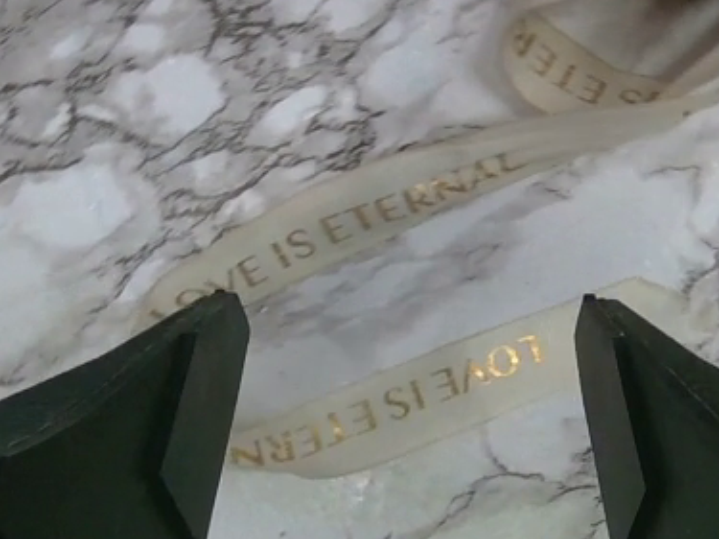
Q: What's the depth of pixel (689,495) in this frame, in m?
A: About 0.084 metres.
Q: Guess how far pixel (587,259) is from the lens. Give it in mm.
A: About 224 millimetres.
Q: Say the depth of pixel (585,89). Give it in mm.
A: About 212 millimetres.
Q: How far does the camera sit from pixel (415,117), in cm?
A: About 21.9 centimetres.
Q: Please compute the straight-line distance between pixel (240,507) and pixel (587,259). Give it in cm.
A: About 13.0 centimetres.
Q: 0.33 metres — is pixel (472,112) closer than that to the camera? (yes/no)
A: Yes.
